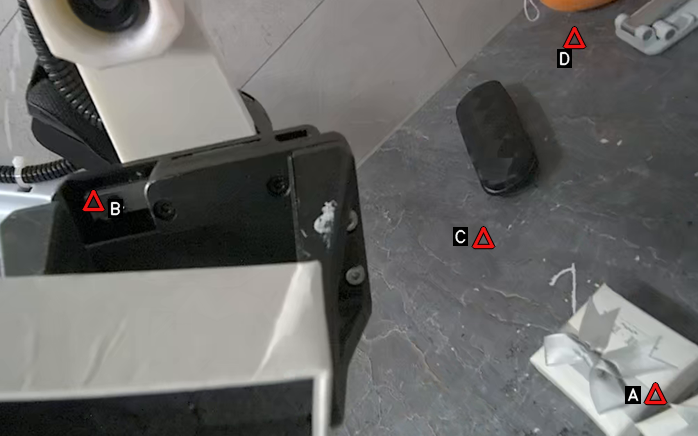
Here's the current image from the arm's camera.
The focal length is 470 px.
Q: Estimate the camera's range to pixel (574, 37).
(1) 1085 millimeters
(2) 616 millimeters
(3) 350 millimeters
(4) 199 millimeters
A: 3
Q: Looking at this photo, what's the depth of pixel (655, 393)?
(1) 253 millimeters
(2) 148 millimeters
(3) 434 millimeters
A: 1
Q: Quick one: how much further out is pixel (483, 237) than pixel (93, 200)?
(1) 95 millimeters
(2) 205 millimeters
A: 2
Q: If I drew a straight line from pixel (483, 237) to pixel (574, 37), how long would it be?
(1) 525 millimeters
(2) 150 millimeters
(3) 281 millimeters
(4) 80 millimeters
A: 2
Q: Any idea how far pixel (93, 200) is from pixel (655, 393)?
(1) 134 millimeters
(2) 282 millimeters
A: 2
